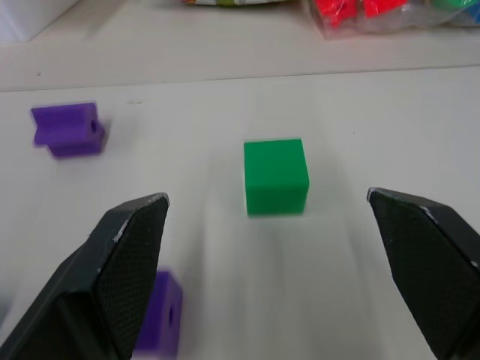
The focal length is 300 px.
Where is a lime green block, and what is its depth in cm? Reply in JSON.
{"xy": [277, 183], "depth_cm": 12.9}
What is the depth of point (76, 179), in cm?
16.9
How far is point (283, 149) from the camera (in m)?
0.14
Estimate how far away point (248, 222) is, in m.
0.15
